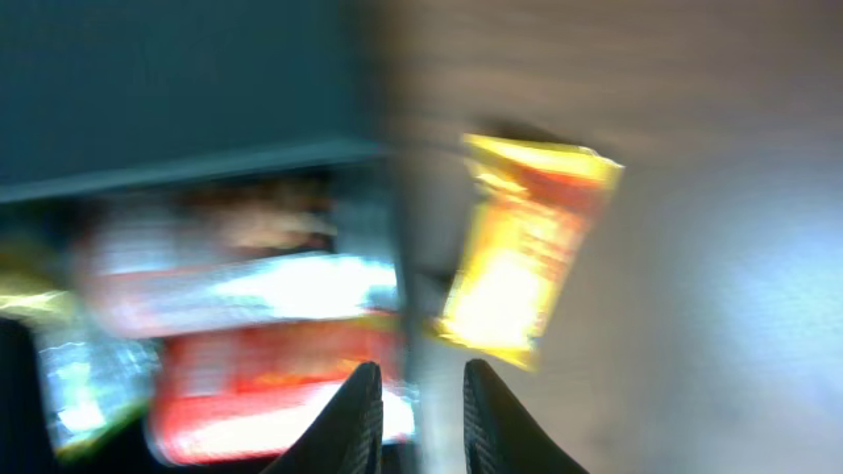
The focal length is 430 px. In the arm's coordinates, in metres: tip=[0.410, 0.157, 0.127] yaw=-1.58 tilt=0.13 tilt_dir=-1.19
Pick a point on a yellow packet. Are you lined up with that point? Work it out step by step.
Yellow packet: pixel (548, 182)
Where the gripper would land: (388, 204)
Offset right in the image: about 0.077 m
Offset up in the image: about 0.015 m
Image right, in the arm's axes = (cos(yaw), sin(yaw)) = (cos(-1.58), sin(-1.58)) = (-0.009, -1.000)
Image up, in the arm's axes = (-sin(yaw), cos(yaw)) = (1.000, -0.009)
Move = offset right * image right + offset up * image up = 0.077 * (-0.009, -1.000) + 0.015 * (1.000, -0.009) = (0.014, -0.077) m
Target = tip + move = (0.410, 0.157) + (0.014, -0.077) = (0.424, 0.080) m
Length of the move = sqrt(0.014^2 + (-0.077)^2) = 0.078 m
Lined up (within 0.02 m)? 0.078 >= 0.02, so no
